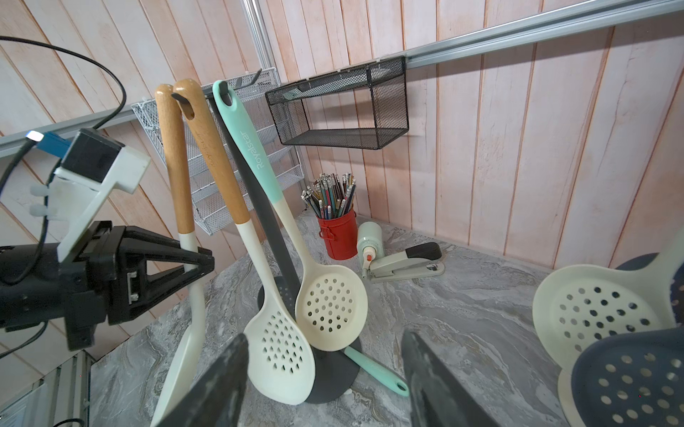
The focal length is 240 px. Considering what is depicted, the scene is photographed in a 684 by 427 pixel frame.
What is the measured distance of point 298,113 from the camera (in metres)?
0.720

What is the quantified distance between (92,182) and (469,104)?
543mm

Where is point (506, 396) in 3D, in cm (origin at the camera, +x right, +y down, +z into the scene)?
(23.4, 22.7, 31.2)

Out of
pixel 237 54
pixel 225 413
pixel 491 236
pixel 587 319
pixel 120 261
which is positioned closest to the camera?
pixel 225 413

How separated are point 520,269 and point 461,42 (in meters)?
0.396

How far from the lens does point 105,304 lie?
18.8cm

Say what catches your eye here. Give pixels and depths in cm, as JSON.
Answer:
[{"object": "rack hook", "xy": [177, 96], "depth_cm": 19.2}, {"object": "mint-handled skimmer", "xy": [332, 306], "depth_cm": 33.0}]

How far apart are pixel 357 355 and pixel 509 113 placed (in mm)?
461

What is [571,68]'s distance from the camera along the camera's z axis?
13.35 inches

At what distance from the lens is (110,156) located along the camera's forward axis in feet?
0.583

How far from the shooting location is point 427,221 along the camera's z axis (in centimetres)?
62.5

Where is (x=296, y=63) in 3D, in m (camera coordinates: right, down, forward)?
(-0.091, -0.400, 0.696)

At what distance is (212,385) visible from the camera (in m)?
0.068

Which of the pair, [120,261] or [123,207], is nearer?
[120,261]

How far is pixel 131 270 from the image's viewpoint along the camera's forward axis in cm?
19.6

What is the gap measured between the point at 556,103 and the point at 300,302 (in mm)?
473

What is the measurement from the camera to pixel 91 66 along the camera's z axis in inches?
20.45

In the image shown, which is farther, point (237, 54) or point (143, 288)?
point (237, 54)
